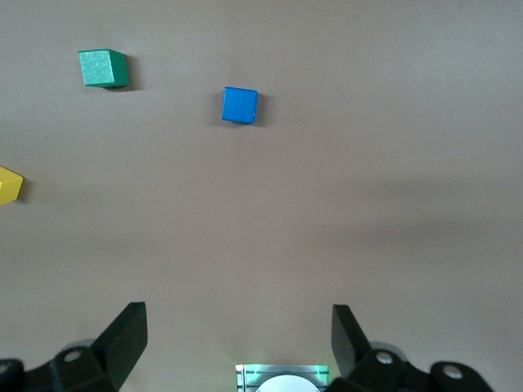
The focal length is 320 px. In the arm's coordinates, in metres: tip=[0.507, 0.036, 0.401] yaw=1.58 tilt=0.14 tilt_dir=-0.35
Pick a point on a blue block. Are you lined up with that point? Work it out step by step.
Blue block: at (240, 101)
Going straight down, the gripper lands at: (266, 175)
Gap right in the image ≈ -0.036 m
Gap up in the image ≈ 0.123 m
Image right, in the arm's axes = (cos(yaw), sin(yaw)) = (cos(1.58), sin(1.58)) = (-0.009, 1.000)
Image up, in the arm's axes = (-sin(yaw), cos(yaw)) = (-1.000, -0.009)
Move = gap right · image right + gap up · image up = -0.036 · (-0.009, 1.000) + 0.123 · (-1.000, -0.009) = (-0.123, -0.037) m
Goal = tip + move = (0.507, 0.036) + (-0.123, -0.037) = (0.384, -0.001) m
Length of the move = √((-0.123)² + (-0.037)²) = 0.128 m
Lined up (within 0.02 m)? 0.128 ≥ 0.02, so no
